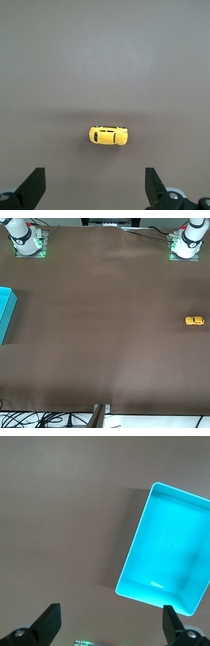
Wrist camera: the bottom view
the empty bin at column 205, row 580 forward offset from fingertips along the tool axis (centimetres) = 31.9
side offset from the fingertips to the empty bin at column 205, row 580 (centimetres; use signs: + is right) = 24.1
